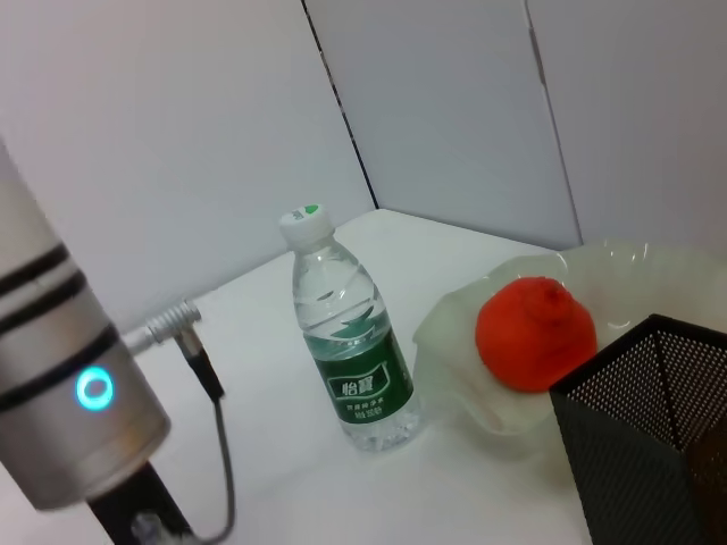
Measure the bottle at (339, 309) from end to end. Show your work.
Real size ≈ 17.9 cm
Edge pixels: (299, 209), (394, 445)
Apparent size = √((394 - 299)² + (445 - 209)²) = 254 px
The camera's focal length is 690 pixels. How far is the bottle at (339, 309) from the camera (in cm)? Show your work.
Distance = focal length × real size / apparent size = 690 × 17.9 / 254 = 48.6 cm
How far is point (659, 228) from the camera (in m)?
0.564
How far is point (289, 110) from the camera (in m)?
0.925
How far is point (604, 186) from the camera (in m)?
0.594
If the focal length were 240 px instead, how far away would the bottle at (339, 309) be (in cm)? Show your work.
Distance = focal length × real size / apparent size = 240 × 17.9 / 254 = 16.9 cm
